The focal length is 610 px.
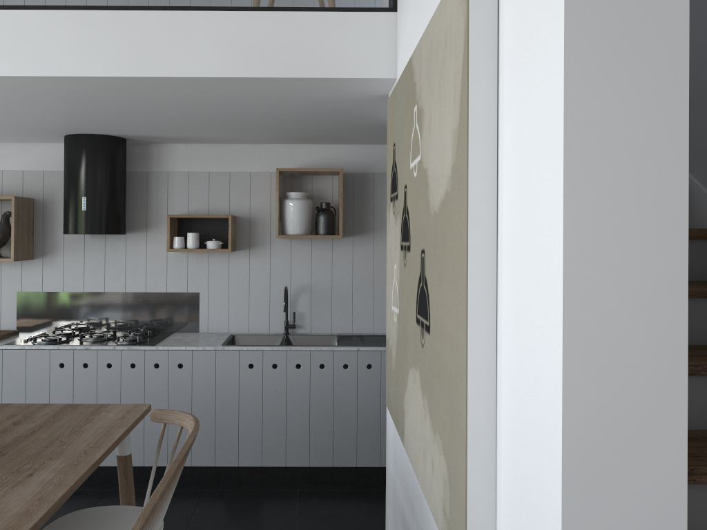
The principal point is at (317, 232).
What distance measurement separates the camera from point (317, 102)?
311 centimetres

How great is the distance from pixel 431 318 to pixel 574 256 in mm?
671

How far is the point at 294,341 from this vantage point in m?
4.39

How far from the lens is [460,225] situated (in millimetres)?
1206

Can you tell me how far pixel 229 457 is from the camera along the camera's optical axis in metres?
3.94

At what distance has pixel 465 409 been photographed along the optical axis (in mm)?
1159

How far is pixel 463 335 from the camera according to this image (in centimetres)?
117

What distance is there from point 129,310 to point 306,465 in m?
1.71

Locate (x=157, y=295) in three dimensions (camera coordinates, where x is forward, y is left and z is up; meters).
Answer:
(4.51, 1.18, -0.47)

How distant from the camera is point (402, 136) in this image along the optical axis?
2009 mm

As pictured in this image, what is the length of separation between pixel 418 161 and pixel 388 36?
1.13m

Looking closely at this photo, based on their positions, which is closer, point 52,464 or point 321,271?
point 52,464

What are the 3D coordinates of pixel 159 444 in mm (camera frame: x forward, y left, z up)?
(2288, 595, -795)

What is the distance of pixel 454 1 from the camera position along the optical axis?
4.15 ft

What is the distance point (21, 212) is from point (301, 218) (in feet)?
6.51

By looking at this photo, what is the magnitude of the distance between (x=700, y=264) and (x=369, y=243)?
8.18ft

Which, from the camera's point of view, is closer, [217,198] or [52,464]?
[52,464]

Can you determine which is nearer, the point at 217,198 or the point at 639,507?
the point at 639,507

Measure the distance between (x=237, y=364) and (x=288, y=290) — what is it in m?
0.77

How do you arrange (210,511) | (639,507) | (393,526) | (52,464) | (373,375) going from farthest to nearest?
(373,375) > (210,511) > (393,526) > (52,464) > (639,507)

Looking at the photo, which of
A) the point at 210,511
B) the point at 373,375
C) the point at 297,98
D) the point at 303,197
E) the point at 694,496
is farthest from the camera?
the point at 303,197

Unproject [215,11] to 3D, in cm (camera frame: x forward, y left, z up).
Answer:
(262, 45, 95)

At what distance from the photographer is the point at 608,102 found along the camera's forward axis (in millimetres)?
851
